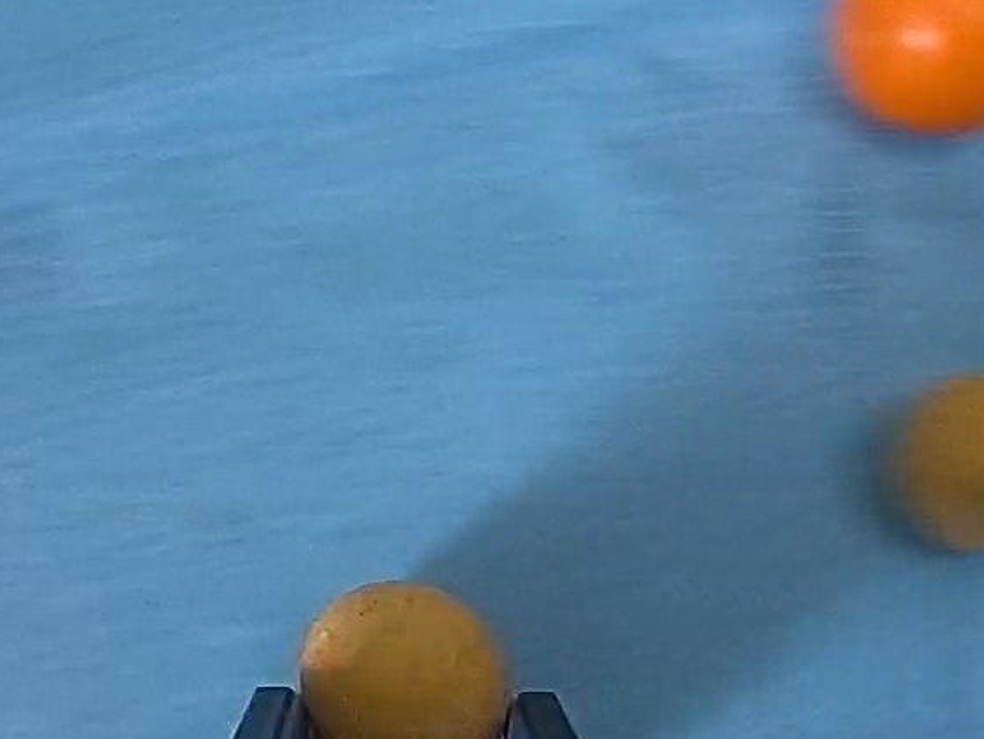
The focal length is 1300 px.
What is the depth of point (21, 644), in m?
0.172
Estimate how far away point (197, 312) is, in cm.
19.8
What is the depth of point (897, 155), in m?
0.216
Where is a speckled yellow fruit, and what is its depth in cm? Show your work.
Pixel: (405, 672)
Endpoints: (301, 692), (506, 692)
Span in the image = 506 - 301 = 205 px
Real span ≈ 2.2 cm
Distance = focal length * real span / span in the image = 1300 * 2.2 / 205 = 14.0 cm
